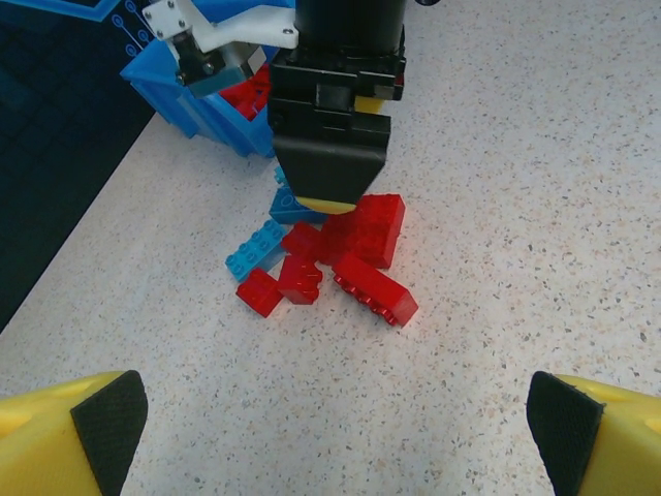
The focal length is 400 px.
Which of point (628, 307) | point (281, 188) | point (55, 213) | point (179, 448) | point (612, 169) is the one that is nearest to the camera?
point (628, 307)

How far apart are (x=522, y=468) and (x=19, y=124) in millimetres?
667

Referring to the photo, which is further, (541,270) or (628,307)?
(541,270)

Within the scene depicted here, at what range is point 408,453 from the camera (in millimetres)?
252

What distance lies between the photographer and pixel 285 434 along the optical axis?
29.2 centimetres

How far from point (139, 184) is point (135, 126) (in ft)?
0.48

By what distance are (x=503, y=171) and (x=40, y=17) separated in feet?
2.04

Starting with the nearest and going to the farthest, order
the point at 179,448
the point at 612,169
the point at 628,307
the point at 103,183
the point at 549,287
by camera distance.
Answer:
the point at 628,307 → the point at 549,287 → the point at 612,169 → the point at 179,448 → the point at 103,183

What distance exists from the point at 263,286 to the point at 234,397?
0.305ft

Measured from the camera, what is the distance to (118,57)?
628 mm

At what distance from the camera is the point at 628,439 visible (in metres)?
0.06

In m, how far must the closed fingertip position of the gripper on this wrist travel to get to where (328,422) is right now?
0.21

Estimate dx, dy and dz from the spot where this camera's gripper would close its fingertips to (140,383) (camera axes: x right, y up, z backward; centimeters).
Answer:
(-4.6, 0.2, 0.0)

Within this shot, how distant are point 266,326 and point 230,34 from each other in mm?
230

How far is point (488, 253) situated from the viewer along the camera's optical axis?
30.0 cm

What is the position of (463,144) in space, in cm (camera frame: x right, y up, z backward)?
(12.1, 9.4, -36.4)

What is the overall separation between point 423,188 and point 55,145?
52.5cm

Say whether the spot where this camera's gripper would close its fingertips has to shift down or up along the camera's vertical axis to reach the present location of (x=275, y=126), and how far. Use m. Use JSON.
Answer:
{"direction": "up", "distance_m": 0.096}

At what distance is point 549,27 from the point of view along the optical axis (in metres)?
0.40

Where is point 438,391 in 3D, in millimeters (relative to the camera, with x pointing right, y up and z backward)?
(71, -95, -264)

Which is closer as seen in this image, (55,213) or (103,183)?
(55,213)

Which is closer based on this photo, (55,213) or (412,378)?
(412,378)

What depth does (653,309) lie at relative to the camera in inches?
9.35

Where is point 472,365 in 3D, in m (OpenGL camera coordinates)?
(0.094, -0.078, -0.264)

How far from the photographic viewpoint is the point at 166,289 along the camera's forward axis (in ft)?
1.41

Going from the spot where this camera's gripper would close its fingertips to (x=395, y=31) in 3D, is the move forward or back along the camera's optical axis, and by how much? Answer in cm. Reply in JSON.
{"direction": "forward", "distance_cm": 9.9}

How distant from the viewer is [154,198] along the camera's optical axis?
53.8 centimetres
